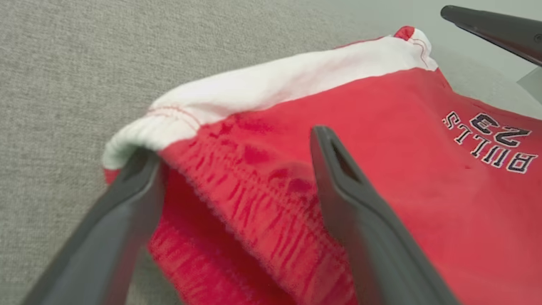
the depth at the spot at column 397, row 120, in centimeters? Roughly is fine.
The depth is 20 centimeters.

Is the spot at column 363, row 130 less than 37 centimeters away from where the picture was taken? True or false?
true

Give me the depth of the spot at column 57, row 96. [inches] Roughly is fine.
It's about 5 inches away.

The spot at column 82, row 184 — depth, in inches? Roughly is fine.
Approximately 4 inches.

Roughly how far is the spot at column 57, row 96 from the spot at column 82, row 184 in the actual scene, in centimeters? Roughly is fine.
The distance is about 4 centimeters.

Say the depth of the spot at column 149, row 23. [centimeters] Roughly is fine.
Close to 17 centimeters.

